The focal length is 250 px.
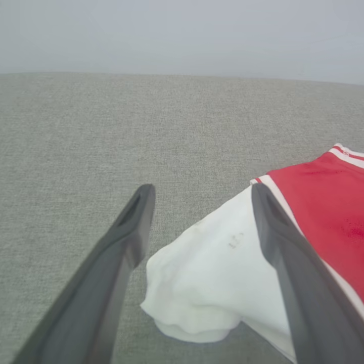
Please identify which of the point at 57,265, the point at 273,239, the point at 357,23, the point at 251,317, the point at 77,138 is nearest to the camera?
the point at 273,239

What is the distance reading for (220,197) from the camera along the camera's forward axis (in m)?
0.201

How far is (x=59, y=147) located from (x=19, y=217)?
2.95 inches

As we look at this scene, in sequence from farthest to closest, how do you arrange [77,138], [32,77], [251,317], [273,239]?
[32,77]
[77,138]
[251,317]
[273,239]

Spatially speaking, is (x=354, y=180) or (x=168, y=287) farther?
(x=354, y=180)

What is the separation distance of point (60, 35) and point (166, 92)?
292mm

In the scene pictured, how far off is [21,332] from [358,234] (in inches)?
8.90

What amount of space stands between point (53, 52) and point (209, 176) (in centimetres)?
44.8

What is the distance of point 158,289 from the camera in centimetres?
14.9

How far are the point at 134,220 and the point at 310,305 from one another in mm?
57

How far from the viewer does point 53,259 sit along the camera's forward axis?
17.4 cm

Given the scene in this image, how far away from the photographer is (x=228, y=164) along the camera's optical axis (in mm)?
224

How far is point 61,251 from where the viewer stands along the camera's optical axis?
6.97 inches

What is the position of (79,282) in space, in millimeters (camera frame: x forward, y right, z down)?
(67, -26, 26)

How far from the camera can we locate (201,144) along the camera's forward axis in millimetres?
242

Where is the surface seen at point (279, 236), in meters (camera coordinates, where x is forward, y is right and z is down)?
(0.075, 0.030, 0.017)

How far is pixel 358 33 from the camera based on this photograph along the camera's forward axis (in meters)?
0.439

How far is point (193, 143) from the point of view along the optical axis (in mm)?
243

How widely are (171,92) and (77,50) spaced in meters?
0.284

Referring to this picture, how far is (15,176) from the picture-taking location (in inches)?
8.64

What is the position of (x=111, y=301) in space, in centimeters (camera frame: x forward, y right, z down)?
(6.6, -1.8, 3.0)

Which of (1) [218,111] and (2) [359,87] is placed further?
(2) [359,87]

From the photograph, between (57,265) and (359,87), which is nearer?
(57,265)
